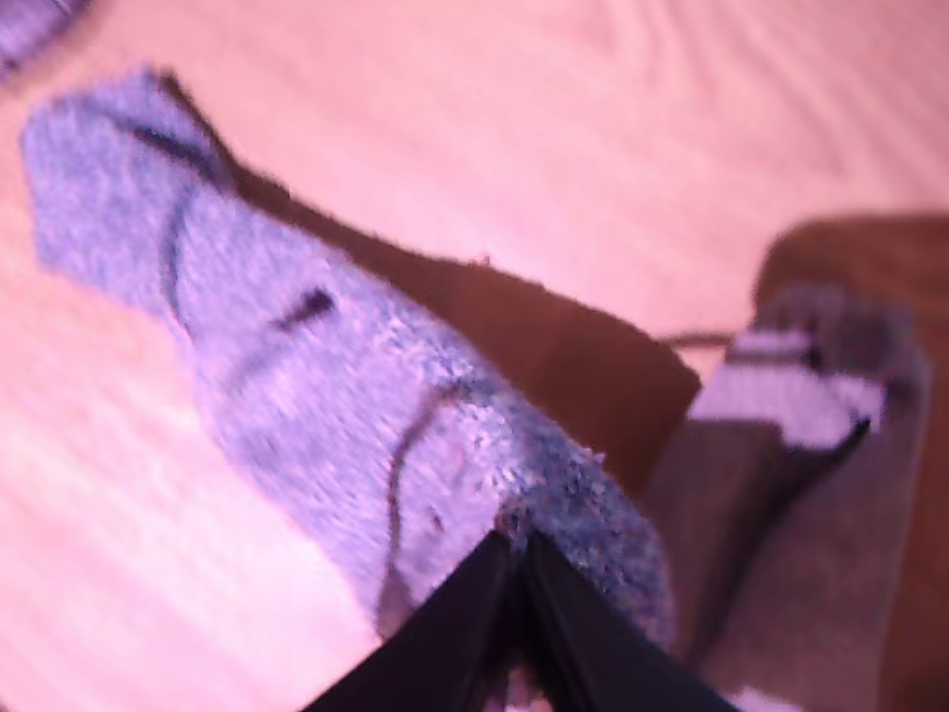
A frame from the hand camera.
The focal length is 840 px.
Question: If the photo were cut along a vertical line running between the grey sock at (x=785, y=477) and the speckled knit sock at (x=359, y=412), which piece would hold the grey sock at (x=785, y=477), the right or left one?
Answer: Right

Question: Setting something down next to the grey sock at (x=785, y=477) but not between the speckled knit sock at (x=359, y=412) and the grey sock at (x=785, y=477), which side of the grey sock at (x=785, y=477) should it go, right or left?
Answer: Right

